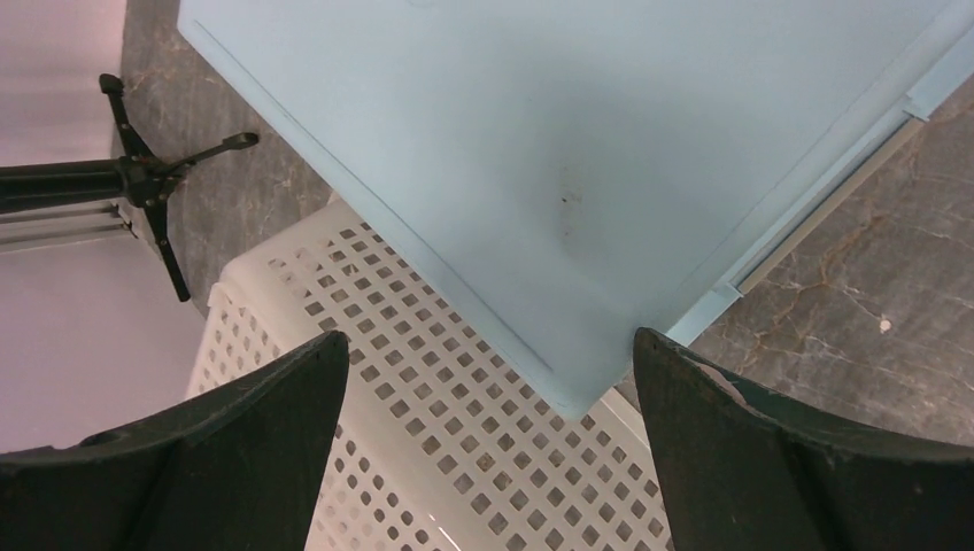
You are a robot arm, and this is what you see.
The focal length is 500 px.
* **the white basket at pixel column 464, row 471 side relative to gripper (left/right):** left
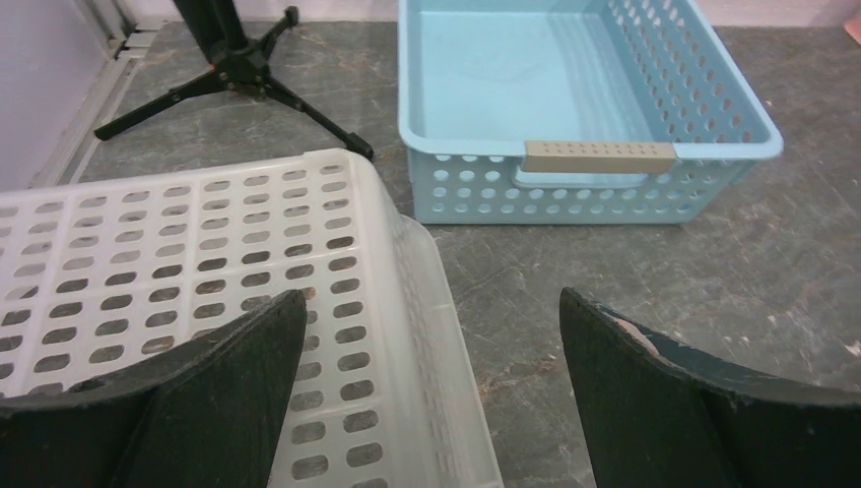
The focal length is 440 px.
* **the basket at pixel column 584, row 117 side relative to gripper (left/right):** right
